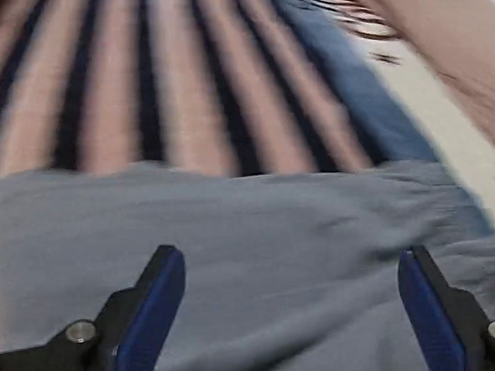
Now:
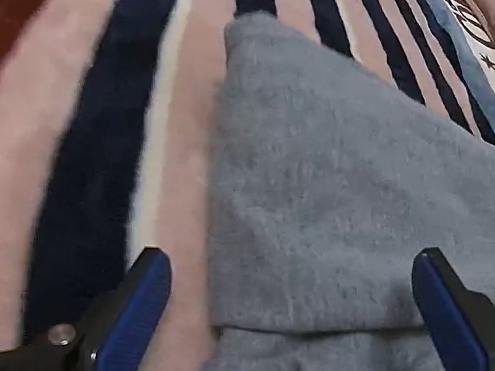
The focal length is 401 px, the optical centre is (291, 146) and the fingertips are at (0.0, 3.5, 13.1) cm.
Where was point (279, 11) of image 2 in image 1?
[92, 129]
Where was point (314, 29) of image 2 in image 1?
[131, 131]
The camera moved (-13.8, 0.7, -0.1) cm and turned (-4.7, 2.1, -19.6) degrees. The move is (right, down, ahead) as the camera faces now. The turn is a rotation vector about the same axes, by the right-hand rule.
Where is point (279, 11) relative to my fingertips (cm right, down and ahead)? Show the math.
Same point in image 1: (92, 129)
Lens distortion: too large to triangulate
Depth by eye ≈ 27.2 cm
Right of the camera ≈ -0.9 cm
Down from the camera ≈ -9.6 cm
From the fingertips = (right, down, depth) - fingertips = (-0.9, -9.6, 27.2) - (0.0, 3.5, 13.1) = (-0.9, -13.1, 14.1) cm
Between the fingers? no
